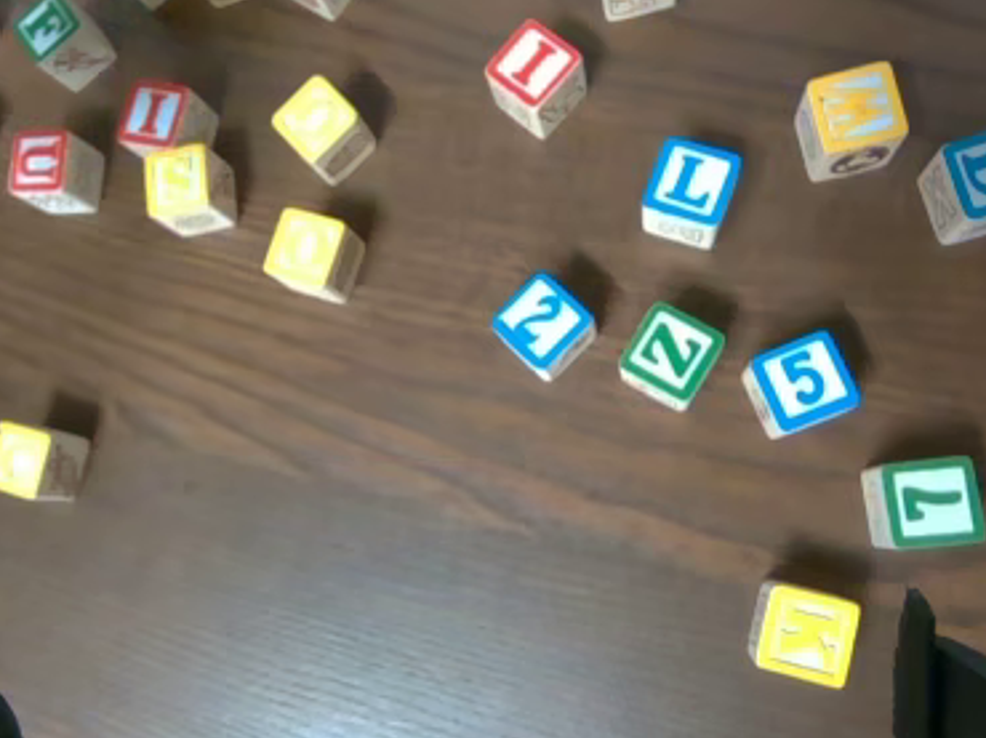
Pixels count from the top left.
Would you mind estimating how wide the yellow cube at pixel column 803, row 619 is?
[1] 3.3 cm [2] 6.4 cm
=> 1
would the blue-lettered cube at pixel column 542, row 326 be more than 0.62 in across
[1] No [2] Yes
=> 2
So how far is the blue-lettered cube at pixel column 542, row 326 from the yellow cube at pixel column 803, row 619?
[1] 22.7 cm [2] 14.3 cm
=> 2
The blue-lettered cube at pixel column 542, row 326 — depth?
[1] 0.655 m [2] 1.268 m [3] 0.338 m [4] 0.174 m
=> 3
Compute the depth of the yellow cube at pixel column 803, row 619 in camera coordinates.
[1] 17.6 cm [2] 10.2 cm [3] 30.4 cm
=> 3
